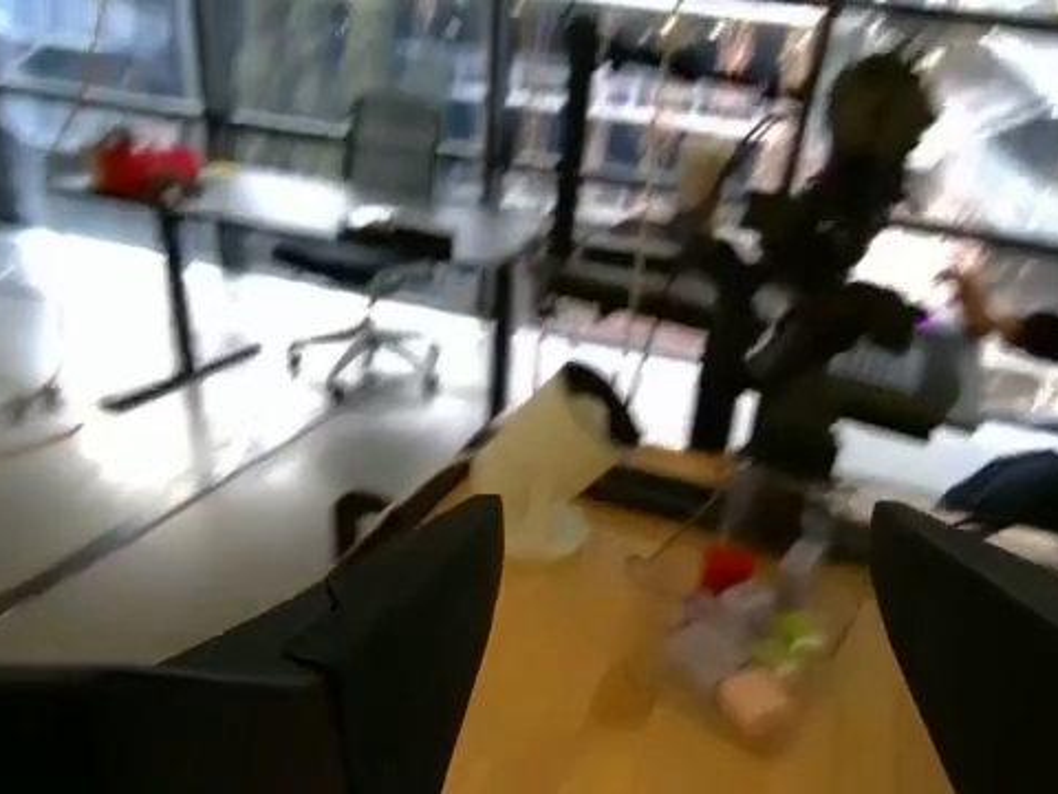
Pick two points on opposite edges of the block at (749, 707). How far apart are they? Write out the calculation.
True size ≈ 4.7 cm
Edge pixels: (734, 723), (776, 681)
Apparent size = √((776 - 734)² + (723 - 681)²) = 59 px
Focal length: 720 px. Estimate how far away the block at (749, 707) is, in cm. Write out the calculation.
Distance = focal length · true size / apparent size = 720 · 4.7 / 59 = 57.4 cm
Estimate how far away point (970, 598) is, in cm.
8.0
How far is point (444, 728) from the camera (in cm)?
8.5
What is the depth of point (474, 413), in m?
2.901
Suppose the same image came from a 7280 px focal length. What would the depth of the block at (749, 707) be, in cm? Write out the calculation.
Distance = focal length · true size / apparent size = 7280 · 4.7 / 59 = 579.9 cm
